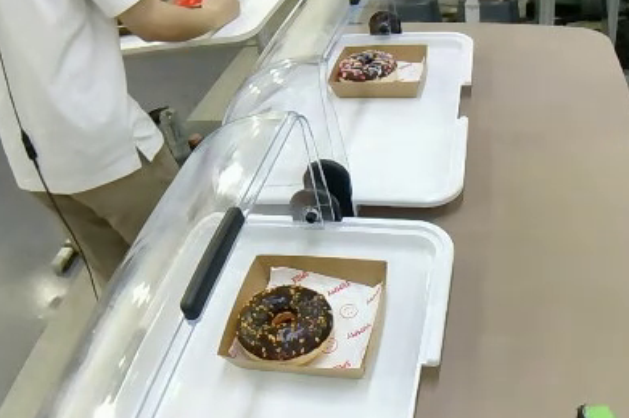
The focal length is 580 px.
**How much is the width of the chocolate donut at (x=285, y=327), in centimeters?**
I'd put it at 8.9cm.

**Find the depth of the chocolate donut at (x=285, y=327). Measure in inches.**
It's about 21.5in away.

